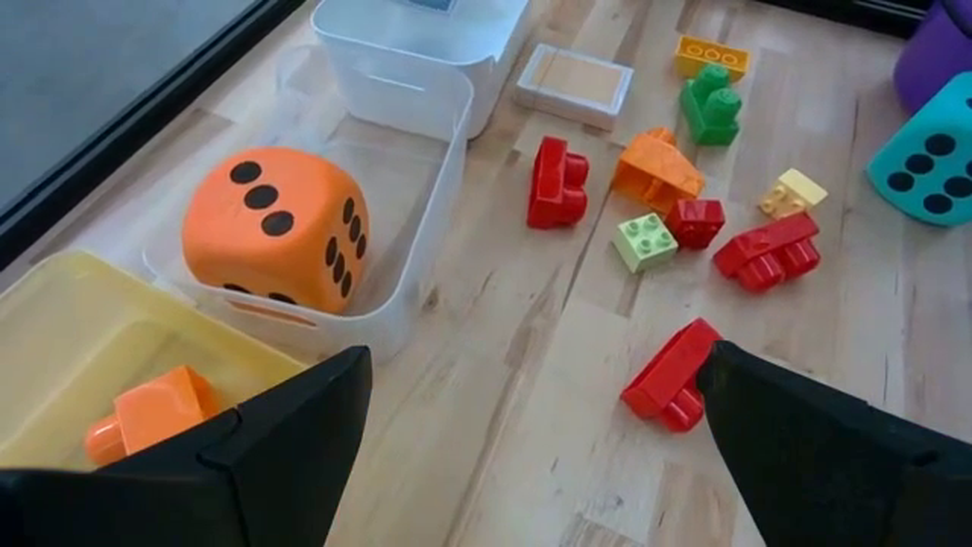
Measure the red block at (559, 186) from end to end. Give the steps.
Real span ≈ 6.0 cm
Opposite edges: (553, 227), (566, 148)
Span in pixels = √((566 - 553)² + (227 - 148)²) = 80 px
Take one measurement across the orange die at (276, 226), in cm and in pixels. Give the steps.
Real span ≈ 8.7 cm
Opposite edges: (261, 295), (295, 148)
Span in pixels = √((295 - 261)² + (295 - 148)²) = 151 px
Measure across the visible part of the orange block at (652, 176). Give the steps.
Real span ≈ 5.0 cm
Opposite edges: (626, 196), (683, 155)
Span in pixels = √((683 - 626)² + (196 - 155)²) = 70 px
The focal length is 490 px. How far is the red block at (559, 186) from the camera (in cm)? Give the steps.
Distance = focal length · real span / span in pixels = 490 · 6.0 / 80 = 36.8 cm
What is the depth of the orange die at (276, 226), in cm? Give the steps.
Distance = focal length · real span / span in pixels = 490 · 8.7 / 151 = 28.2 cm
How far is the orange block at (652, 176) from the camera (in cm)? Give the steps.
Distance = focal length · real span / span in pixels = 490 · 5.0 / 70 = 35.0 cm
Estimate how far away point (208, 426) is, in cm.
6.9
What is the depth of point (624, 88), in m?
0.426
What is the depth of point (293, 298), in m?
0.268
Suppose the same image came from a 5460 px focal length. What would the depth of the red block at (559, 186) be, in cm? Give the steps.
Distance = focal length · real span / span in pixels = 5460 · 6.0 / 80 = 409.5 cm
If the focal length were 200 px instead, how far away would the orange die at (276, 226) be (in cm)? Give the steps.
Distance = focal length · real span / span in pixels = 200 · 8.7 / 151 = 11.5 cm
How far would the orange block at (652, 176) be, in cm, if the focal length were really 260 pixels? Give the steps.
Distance = focal length · real span / span in pixels = 260 · 5.0 / 70 = 18.6 cm
